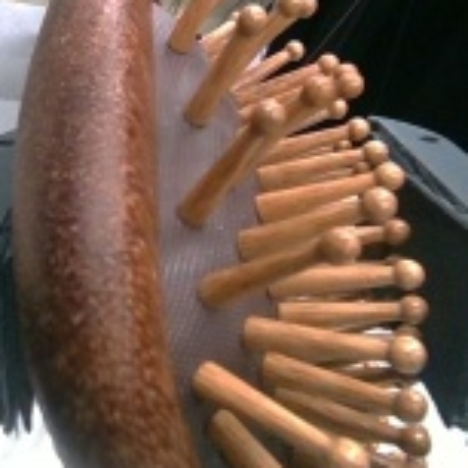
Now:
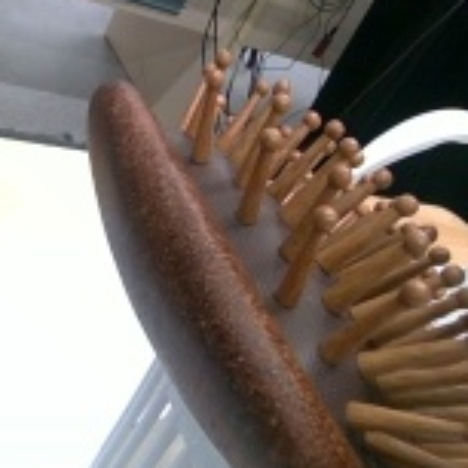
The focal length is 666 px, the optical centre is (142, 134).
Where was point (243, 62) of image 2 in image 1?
hidden
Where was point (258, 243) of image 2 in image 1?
moved
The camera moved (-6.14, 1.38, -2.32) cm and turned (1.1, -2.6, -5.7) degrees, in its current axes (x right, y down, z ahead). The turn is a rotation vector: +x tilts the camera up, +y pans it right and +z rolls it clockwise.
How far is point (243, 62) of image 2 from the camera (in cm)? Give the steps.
Match in image 1: hidden, so can't triangulate
Depth by eye ≈ 172.7 cm
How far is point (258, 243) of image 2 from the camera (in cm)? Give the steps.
Match in image 1: it moved, so can't triangulate
Depth by eye ≈ 8.2 cm
